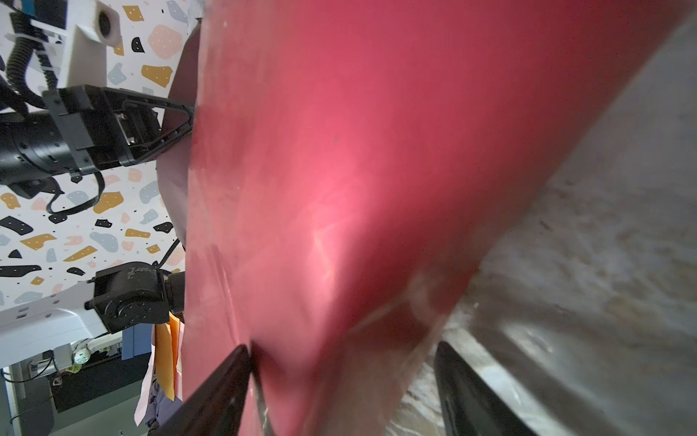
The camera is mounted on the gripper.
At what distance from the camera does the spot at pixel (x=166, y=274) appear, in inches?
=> about 16.3 in
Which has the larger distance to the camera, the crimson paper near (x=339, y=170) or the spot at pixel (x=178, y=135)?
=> the spot at pixel (x=178, y=135)
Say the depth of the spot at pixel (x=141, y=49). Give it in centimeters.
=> about 49.3 cm
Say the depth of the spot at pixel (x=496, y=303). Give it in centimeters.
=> about 9.5 cm
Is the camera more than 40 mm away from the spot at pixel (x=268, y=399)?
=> yes
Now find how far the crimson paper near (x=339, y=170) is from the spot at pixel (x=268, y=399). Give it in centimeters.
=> about 7.7 cm
